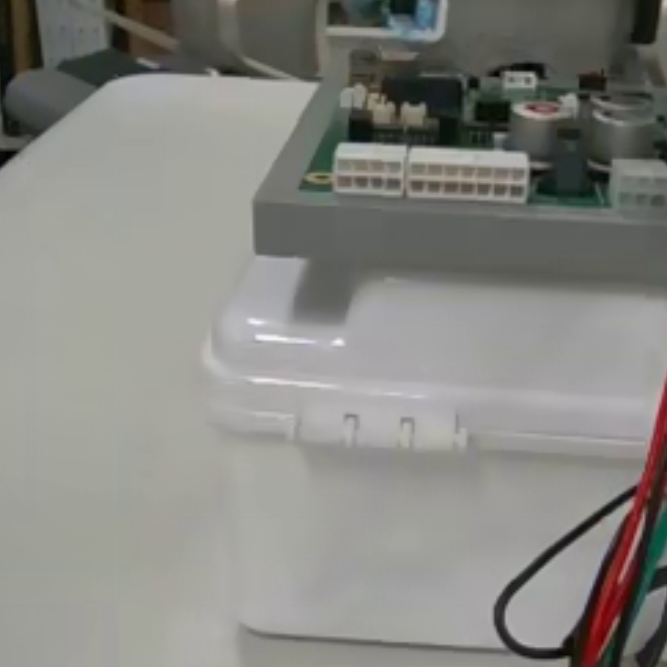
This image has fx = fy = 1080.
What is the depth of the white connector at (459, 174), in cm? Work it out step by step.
Actual size ~ 3.2 cm
Opposite edges: (407, 171), (527, 178)
Apparent size = sqrt((527 - 407)**2 + (178 - 171)**2) = 120 px
Distance = focal length * actual size / apparent size = 1080 * 3.2 / 120 = 28.8 cm
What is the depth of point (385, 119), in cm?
34.0
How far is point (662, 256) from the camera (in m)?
0.277
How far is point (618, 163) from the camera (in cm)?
29.2
